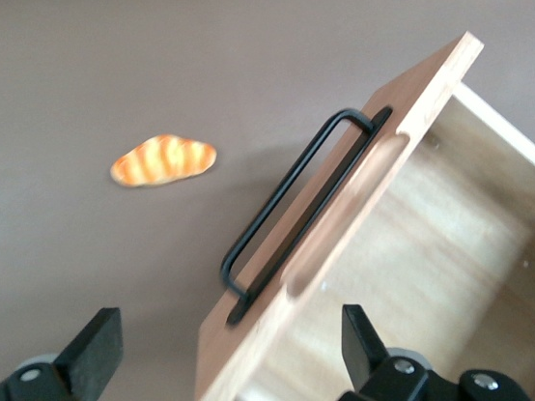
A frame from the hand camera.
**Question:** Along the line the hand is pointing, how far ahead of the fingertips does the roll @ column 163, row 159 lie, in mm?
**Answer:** 331 mm

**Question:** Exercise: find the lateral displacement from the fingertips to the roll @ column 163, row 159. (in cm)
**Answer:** 10.7 cm to the left

